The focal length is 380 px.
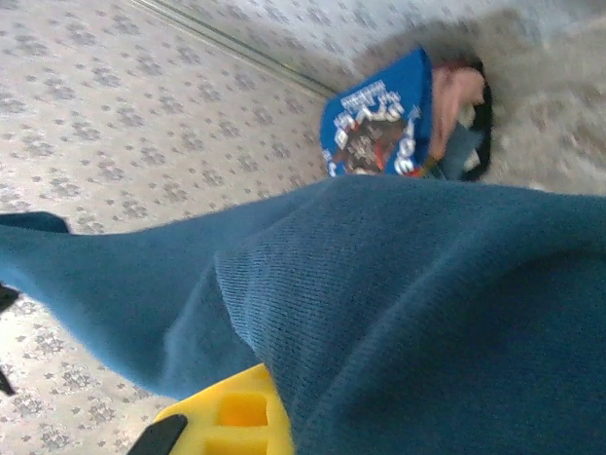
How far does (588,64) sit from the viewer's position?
513 millimetres

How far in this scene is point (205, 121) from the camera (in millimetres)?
823

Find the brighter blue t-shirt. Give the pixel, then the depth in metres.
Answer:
[374,130], 0.653 metres

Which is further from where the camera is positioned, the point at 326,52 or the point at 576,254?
the point at 326,52

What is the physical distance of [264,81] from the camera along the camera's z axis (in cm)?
87.5

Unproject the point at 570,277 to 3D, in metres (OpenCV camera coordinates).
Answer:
(0.049, 0.009, 0.068)

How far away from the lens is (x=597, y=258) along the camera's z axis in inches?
2.73

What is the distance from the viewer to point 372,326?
2.68 inches

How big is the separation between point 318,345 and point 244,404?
0.72 inches

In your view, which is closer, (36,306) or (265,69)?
(36,306)

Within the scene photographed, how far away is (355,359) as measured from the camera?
6.6 cm

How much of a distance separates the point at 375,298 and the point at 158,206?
782 mm

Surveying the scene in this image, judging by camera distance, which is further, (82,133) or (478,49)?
(82,133)

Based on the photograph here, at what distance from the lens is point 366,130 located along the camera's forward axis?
0.668 metres

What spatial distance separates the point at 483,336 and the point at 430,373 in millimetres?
12

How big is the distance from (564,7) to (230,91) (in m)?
0.616

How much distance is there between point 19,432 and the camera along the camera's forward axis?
2.265ft

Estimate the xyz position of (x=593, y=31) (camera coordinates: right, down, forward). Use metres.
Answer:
(0.401, -0.269, 0.520)
